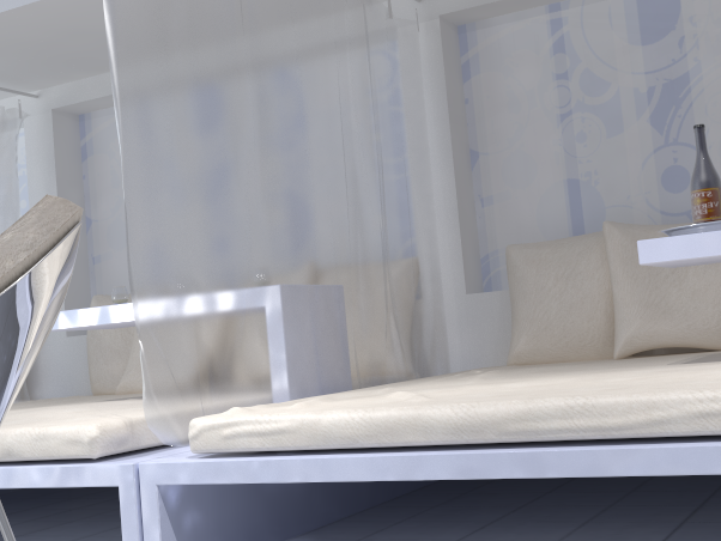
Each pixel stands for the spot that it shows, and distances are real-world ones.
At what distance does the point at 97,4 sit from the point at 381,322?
1764 millimetres

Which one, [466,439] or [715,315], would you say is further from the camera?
[715,315]

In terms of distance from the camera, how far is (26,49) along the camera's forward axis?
189 inches

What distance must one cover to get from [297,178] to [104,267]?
2439 mm

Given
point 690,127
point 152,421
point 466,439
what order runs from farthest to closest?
point 690,127 > point 152,421 > point 466,439

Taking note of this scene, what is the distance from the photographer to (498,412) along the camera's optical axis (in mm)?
2198

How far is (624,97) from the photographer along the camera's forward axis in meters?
4.29

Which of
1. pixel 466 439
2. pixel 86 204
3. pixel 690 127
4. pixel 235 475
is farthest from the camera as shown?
pixel 86 204

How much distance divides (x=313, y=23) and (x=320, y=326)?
105 centimetres

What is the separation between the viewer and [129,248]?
2.67m

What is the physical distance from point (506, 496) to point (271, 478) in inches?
51.2

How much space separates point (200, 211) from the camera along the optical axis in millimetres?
2952

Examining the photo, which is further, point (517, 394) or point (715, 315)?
point (715, 315)

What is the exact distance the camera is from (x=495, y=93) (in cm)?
455

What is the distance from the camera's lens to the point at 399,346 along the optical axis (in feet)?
12.9

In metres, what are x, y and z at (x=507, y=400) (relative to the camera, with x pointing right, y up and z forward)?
(0.31, -0.27, 2.22)

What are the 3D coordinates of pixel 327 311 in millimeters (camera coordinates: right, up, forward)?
(-109, -137, 3523)

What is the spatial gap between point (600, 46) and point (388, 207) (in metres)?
1.15

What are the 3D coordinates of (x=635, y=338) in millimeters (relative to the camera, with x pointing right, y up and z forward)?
(980, -241, 3796)

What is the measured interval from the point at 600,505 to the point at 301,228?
1.26 metres

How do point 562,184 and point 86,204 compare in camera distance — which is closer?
point 562,184

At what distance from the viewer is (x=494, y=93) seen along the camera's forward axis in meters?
4.55

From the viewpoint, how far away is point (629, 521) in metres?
2.89
